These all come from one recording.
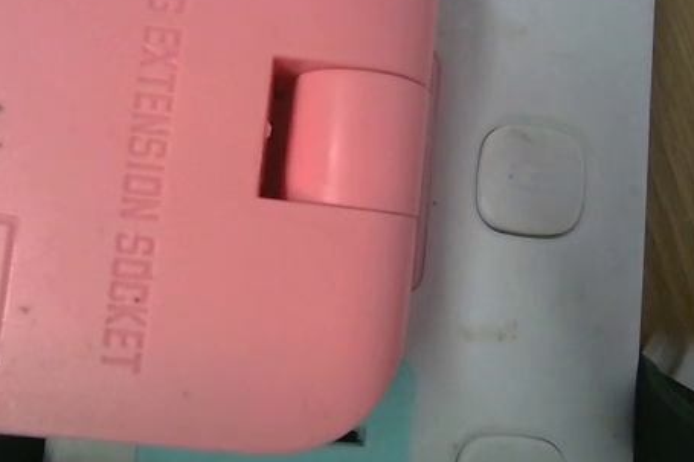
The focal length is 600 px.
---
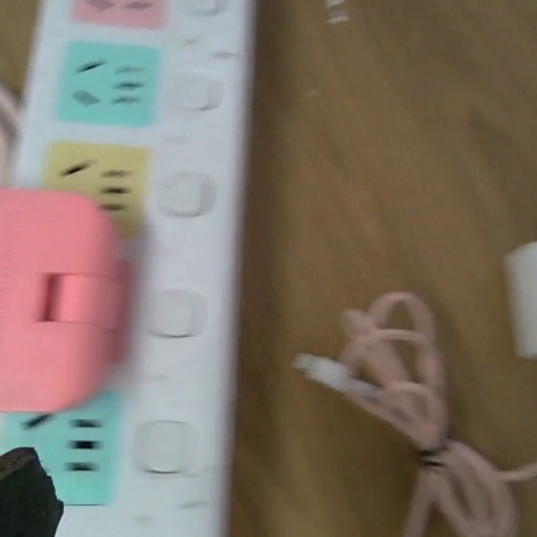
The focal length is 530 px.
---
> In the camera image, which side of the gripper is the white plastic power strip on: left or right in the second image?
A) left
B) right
A
